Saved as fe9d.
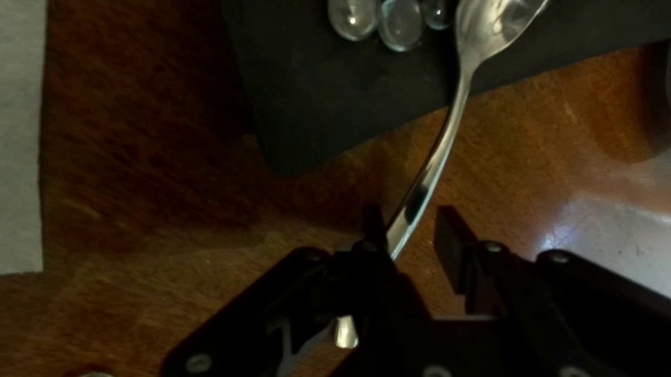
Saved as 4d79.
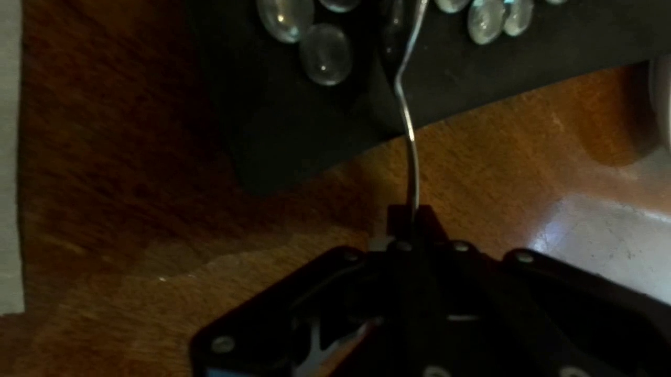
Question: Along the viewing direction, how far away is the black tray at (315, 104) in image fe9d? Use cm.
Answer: 13.2 cm.

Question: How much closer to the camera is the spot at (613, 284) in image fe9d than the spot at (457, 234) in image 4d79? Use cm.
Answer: 10.4 cm.

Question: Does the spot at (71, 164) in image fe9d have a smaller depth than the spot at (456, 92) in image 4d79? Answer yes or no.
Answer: Yes.

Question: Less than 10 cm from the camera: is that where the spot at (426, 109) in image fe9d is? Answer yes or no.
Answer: No.

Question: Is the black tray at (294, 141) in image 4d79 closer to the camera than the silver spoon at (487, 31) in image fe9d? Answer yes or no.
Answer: Yes.

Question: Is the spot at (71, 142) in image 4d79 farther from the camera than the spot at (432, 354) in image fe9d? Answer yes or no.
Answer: Yes.

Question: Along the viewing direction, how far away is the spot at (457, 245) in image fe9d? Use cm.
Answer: 14.4 cm.

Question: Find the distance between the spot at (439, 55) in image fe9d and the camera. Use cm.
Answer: 15.5 cm.

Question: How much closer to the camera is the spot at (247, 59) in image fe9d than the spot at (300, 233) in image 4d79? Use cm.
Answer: 4.4 cm.

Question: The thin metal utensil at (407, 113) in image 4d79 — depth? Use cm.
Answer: 14.2 cm.

